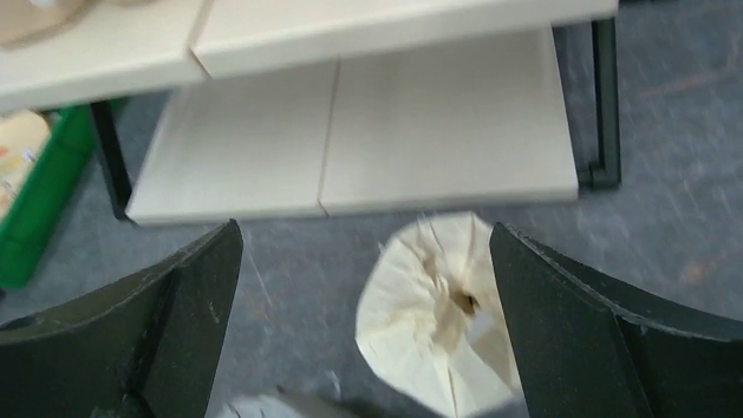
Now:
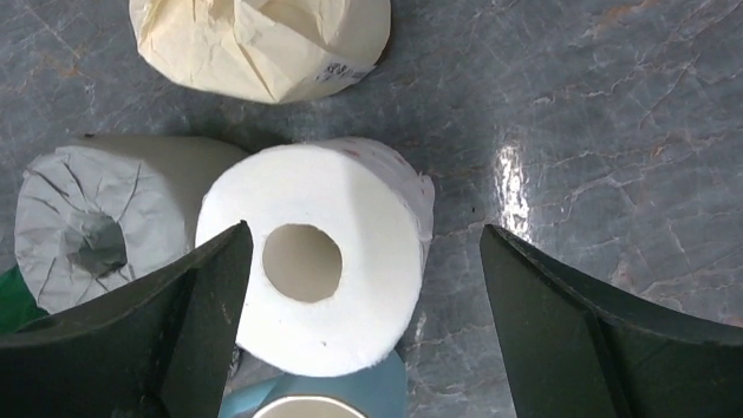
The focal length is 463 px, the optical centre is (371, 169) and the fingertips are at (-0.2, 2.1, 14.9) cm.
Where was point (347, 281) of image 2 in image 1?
out of view
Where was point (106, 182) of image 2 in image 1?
out of view
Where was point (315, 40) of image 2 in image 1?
[506, 381]
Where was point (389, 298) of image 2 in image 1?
out of view
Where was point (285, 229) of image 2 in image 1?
out of view
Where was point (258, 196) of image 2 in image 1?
out of view
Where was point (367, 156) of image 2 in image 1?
out of view
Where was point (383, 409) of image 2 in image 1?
out of view
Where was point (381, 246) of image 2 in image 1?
out of view
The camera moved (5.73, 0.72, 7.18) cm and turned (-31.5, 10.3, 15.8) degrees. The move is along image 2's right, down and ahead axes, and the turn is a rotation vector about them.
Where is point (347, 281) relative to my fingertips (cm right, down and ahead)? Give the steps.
Match in image 1: out of view, so can't triangulate
Depth ≈ 20.7 cm
Right of the camera = (x - centre x) * depth / focal length = (347 - 371) * 20.7 / 463 = -1.1 cm
Down from the camera = (y - centre y) * depth / focal length = (281 - 169) * 20.7 / 463 = 5.0 cm
From the fingertips = (right, down, depth) - fingertips = (-1.1, 5.0, 20.7) - (-0.2, 2.1, 14.9) = (-0.9, 2.9, 5.8) cm
If I closed now, would that point be between the fingertips? no
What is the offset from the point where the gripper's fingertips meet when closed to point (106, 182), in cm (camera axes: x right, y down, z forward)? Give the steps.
Match in image 1: out of view, so can't triangulate
Depth ≈ 22.8 cm
Right of the camera = (x - centre x) * depth / focal length = (106 - 371) * 22.8 / 463 = -13.0 cm
Down from the camera = (y - centre y) * depth / focal length = (182 - 169) * 22.8 / 463 = 0.6 cm
From the fingertips = (right, down, depth) - fingertips = (-13.0, 0.6, 22.8) - (-0.2, 2.1, 14.9) = (-12.8, -1.5, 7.9) cm
If I closed now, would that point be between the fingertips? no
